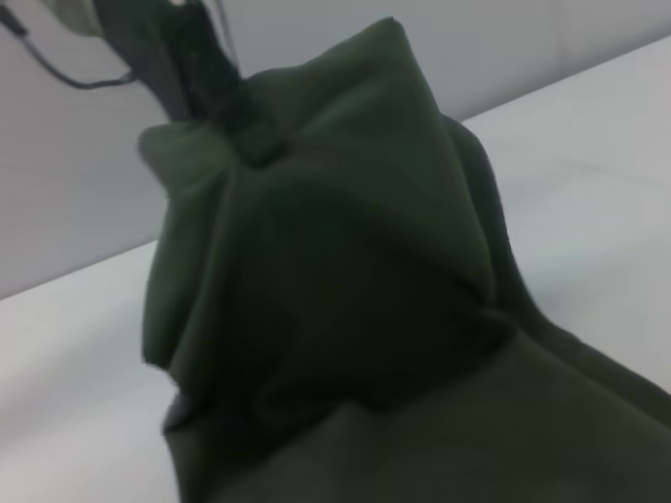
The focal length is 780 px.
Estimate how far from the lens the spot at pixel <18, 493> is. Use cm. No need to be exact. about 46 cm
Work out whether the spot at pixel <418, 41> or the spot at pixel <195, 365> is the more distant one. the spot at pixel <418, 41>
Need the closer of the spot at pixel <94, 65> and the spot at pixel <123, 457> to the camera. the spot at pixel <123, 457>
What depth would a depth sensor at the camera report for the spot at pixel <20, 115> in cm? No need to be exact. about 75 cm
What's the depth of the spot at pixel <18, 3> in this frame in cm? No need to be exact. about 72 cm
